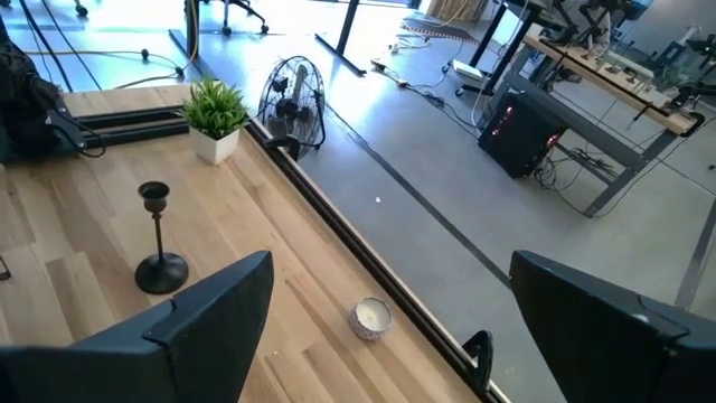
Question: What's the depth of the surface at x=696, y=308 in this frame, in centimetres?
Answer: Somewhere near 245.6 centimetres.

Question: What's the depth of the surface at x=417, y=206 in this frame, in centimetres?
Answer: Somewhere near 226.2 centimetres.

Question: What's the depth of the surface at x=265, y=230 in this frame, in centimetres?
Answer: Somewhere near 65.2 centimetres.

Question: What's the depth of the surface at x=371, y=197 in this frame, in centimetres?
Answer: Somewhere near 218.0 centimetres.

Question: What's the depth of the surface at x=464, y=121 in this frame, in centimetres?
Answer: Somewhere near 336.5 centimetres.

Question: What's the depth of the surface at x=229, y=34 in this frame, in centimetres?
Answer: Somewhere near 308.5 centimetres.

